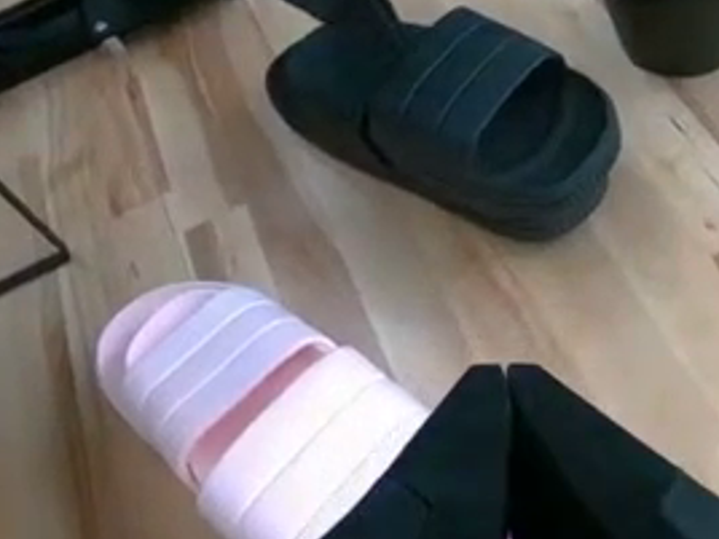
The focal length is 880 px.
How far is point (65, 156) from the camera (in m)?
0.645
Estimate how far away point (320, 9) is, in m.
0.460
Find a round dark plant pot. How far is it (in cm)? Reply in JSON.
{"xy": [685, 9], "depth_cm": 48.7}
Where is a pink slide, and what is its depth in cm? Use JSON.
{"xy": [280, 422], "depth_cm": 36.7}
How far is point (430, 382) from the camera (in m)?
0.472
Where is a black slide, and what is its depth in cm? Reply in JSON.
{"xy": [470, 119], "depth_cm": 44.9}
